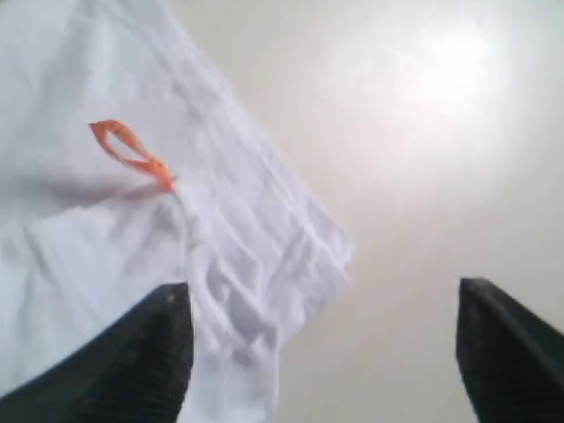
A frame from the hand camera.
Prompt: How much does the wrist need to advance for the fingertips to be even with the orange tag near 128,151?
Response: 176 mm

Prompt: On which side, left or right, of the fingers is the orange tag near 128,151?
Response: Left

